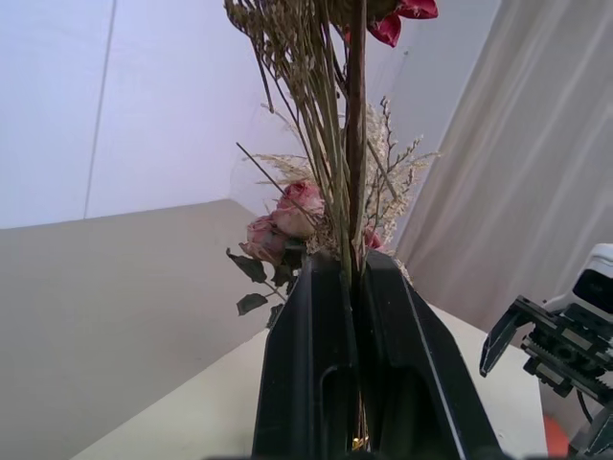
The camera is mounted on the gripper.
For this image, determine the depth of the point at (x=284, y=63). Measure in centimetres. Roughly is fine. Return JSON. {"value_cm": 9}
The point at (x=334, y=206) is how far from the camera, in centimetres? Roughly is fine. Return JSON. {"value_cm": 8}
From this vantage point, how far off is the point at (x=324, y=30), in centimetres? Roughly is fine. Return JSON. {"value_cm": 8}
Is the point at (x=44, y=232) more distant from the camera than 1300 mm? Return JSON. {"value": false}
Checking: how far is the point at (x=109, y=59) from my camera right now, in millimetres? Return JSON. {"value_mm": 582}
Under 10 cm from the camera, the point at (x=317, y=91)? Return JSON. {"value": true}
